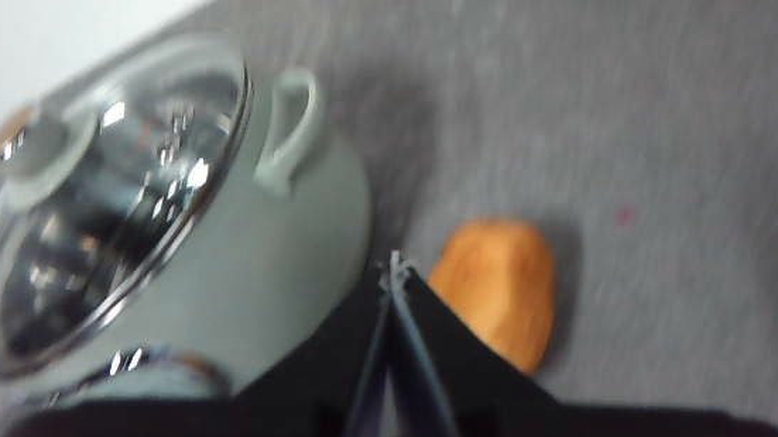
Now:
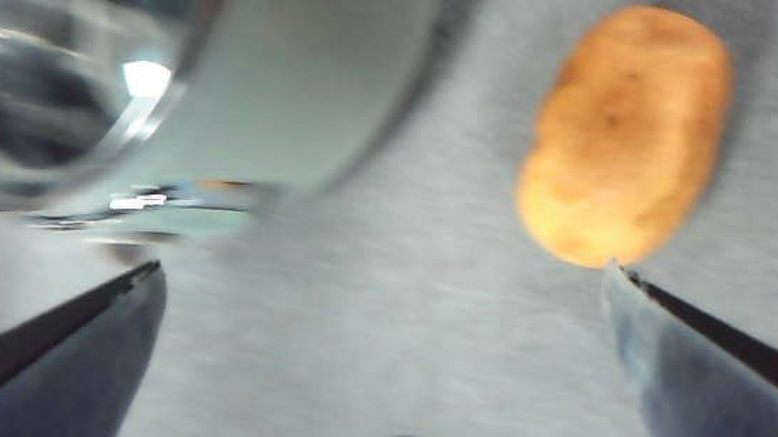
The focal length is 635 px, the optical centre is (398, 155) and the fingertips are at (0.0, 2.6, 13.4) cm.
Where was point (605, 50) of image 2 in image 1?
[459, 239]
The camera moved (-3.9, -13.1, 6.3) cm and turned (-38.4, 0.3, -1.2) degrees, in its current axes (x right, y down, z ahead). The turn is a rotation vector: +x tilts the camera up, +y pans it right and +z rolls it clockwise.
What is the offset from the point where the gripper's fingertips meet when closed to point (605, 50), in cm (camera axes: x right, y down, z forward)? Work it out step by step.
Match in image 1: (459, 239)
Lens distortion: small
Corrected for the turn = (459, 239) rotated by (38.4, -0.3, 1.2) degrees = (468, -223)
Parallax in y = -223 − 50 = -273 px
Pixels from centre = -223 − 155 = -378 px
Depth = (focal length × move down − pixels from centre × move ahead) / parallax = (635 × (-13.1) − (-378) × 6.3) / (-273) = (-8318.5 − (-2381.4)) / (-273) = -5937.1 / (-273) = 21.7 cm
Right of the camera = (x − centre x) × depth / focal length = (605 − 398) × 21.7 / 635 = 7.1 cm
Down from the camera = (y − centre y) × depth / focal length = (50 − 155) × 21.7 / 635 = -3.6 cm
From the fingertips = (right, down, depth) − fingertips = (7.1, -3.6, 21.7) − (0.0, 2.6, 13.4) = (7.1, -6.2, 8.3) cm
Is that point where the fingertips would close? no
